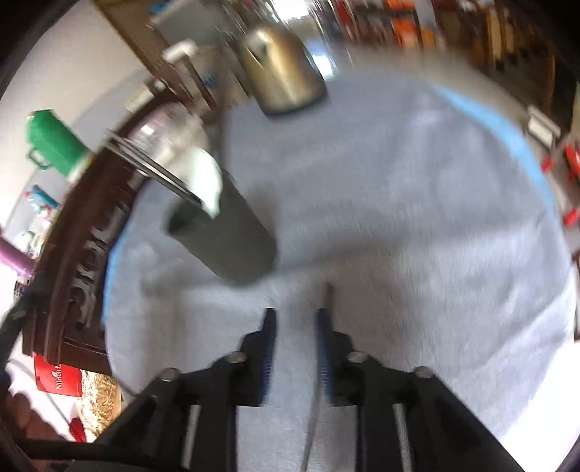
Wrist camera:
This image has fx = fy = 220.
the spot at pixel <245, 367> camera distance: 80 millimetres
3D dist the cup at <225, 232> to the thin dark utensil at <328, 294>: 111 millimetres
the cup at <225, 232> depth value: 185 millimetres
camera-to-thin dark utensil at <328, 294> distance: 210 millimetres
3D distance between the spot at pixel <379, 308> and the spot at pixel <383, 156>: 201 millimetres
viewer distance to the spot at pixel <139, 98>: 1040 millimetres
